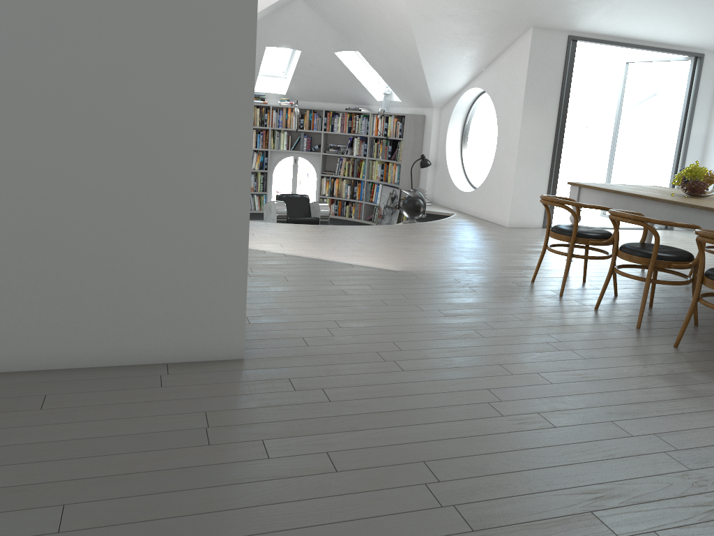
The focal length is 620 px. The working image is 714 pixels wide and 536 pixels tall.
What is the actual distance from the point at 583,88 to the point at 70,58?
73.0ft

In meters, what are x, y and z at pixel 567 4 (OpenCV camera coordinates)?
(2.39, -2.77, 7.00)

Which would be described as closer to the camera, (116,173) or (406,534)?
(406,534)

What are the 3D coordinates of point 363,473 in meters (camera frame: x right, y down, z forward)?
(0.02, 0.77, 2.13)

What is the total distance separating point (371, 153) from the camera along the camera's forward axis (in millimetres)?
10712

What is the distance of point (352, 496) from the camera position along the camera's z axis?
2.00m

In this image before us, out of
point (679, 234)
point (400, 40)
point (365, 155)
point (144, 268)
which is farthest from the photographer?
point (365, 155)

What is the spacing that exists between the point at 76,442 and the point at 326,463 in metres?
0.89

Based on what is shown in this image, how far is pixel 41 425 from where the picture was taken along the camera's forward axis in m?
2.29

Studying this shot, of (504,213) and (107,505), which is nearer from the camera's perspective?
(107,505)

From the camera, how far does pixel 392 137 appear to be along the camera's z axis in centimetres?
1020

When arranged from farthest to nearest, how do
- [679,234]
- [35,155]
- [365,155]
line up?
[365,155] → [679,234] → [35,155]

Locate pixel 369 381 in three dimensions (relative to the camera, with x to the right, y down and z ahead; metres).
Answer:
(0.06, 0.62, 2.89)

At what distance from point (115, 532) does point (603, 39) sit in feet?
25.9

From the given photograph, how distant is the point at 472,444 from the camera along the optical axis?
2386 millimetres

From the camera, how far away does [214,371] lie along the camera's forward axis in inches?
113

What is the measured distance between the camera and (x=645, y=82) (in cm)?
3651

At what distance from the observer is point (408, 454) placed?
228cm

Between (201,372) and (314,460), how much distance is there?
0.90 meters

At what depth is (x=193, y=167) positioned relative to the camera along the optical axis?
278 cm

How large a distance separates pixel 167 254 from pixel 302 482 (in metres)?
1.27

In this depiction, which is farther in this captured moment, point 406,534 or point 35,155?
point 35,155

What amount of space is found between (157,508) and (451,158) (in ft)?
27.1
